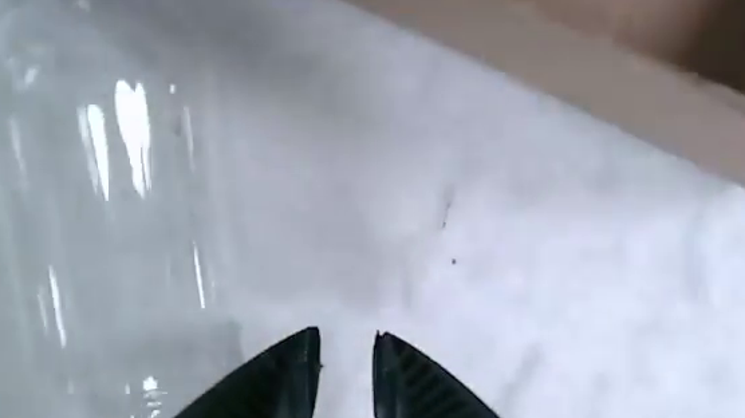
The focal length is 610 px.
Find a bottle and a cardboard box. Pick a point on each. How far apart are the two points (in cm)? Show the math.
Bottle: at (85, 93), depth ≈ 14.6 cm
Cardboard box: at (669, 51), depth ≈ 13.6 cm
Difference in the image plane ≈ 13.4 cm
Depth difference = 14.6 − 13.6 = 1.0 cm
Total distance = √(difference in the image plane² + depth difference²) = √(13.4² + 1.0²) = 13.4 cm
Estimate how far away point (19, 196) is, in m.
0.15
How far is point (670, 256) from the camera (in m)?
0.15
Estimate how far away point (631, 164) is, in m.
0.14
